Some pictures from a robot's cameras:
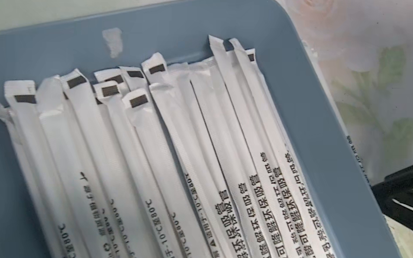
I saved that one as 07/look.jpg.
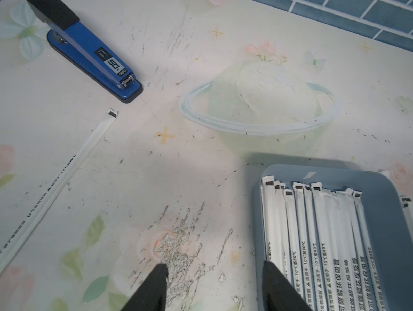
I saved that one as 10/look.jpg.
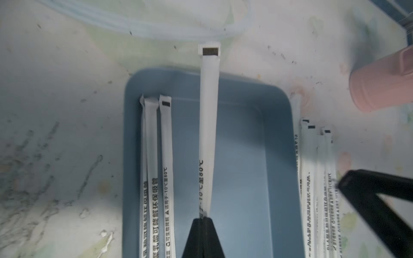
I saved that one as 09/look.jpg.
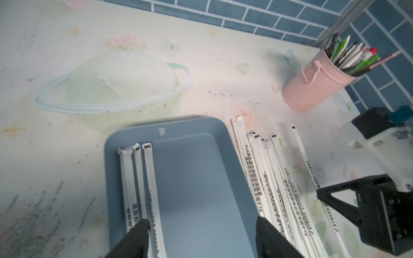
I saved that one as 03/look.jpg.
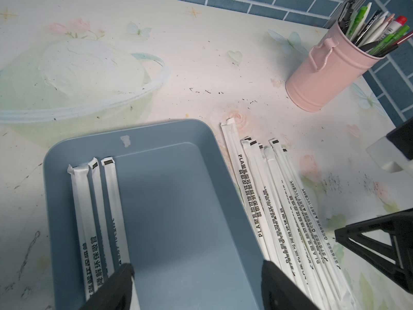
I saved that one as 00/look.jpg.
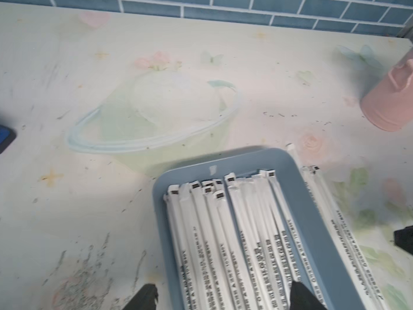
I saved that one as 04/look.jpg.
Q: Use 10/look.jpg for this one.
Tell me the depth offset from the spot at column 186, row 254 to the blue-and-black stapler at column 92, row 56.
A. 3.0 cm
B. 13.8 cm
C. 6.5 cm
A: A. 3.0 cm
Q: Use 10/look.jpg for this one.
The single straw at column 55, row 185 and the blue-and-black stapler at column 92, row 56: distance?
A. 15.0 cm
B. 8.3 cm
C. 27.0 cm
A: A. 15.0 cm
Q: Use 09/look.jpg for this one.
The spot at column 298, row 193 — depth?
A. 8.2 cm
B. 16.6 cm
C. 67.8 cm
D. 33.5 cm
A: B. 16.6 cm
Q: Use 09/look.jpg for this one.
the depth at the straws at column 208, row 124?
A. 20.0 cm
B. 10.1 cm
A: B. 10.1 cm
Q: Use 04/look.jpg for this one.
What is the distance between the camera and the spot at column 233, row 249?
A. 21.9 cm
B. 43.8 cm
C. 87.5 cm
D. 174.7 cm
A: A. 21.9 cm
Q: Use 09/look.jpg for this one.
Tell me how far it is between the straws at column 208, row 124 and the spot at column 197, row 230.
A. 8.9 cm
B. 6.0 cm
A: B. 6.0 cm
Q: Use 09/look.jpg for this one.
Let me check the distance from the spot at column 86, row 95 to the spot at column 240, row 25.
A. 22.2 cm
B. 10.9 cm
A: A. 22.2 cm
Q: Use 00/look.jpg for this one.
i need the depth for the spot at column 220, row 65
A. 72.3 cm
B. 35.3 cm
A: B. 35.3 cm
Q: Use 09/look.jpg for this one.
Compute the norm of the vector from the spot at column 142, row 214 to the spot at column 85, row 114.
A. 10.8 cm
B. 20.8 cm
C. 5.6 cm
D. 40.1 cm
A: A. 10.8 cm
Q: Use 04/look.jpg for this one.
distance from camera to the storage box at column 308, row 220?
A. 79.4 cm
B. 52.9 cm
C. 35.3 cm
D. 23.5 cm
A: D. 23.5 cm
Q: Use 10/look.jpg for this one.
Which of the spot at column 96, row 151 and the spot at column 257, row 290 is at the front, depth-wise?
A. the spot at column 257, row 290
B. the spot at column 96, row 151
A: A. the spot at column 257, row 290
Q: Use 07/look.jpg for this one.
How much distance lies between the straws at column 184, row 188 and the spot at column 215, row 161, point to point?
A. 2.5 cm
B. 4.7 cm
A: A. 2.5 cm
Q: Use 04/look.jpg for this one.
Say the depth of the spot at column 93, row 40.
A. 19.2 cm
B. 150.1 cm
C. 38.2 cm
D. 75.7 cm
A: C. 38.2 cm
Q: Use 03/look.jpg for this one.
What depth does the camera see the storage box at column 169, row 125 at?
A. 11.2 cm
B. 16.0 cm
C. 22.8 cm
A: C. 22.8 cm
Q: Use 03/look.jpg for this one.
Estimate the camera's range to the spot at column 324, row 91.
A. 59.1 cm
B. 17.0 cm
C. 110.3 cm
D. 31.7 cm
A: D. 31.7 cm
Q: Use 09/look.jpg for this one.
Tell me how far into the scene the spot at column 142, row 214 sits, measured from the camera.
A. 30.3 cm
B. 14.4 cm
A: B. 14.4 cm
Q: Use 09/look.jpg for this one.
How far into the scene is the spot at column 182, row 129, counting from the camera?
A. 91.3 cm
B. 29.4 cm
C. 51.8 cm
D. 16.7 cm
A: D. 16.7 cm
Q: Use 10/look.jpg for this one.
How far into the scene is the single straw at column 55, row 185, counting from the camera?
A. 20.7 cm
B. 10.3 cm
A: A. 20.7 cm
